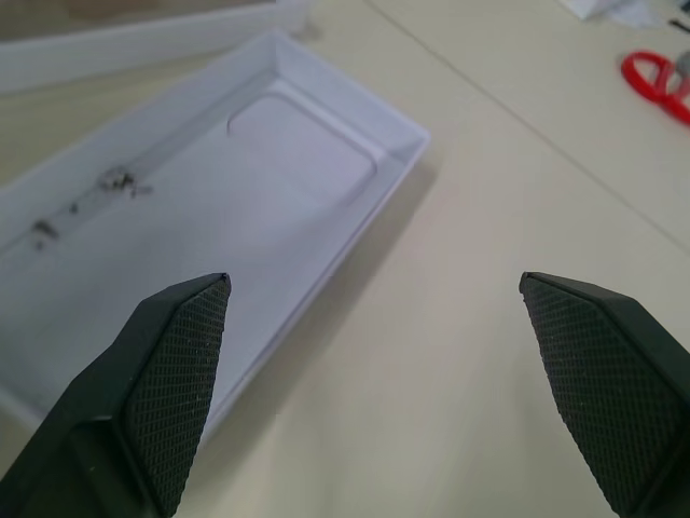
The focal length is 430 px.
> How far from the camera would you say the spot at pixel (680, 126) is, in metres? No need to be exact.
0.38 m
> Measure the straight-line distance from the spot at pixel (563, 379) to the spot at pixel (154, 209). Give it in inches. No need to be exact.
6 in
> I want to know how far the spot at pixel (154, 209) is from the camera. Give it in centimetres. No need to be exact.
18 cm
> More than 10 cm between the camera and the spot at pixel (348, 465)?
Yes
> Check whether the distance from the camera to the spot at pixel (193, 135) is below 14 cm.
No
